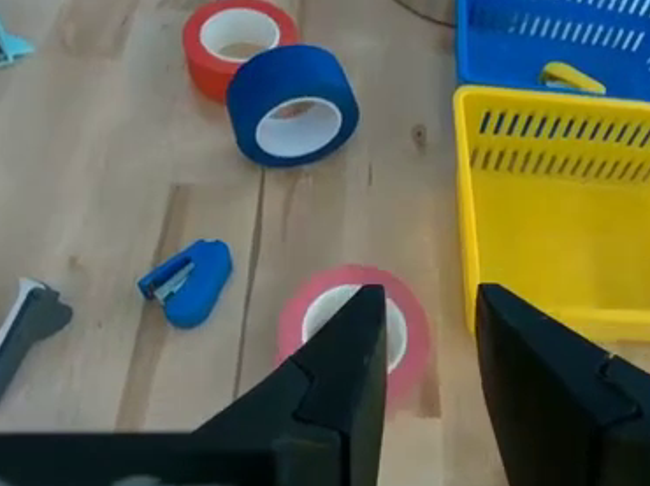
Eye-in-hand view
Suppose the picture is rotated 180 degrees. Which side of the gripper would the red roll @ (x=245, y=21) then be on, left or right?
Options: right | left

right

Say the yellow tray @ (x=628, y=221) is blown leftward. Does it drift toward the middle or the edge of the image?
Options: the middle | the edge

the middle

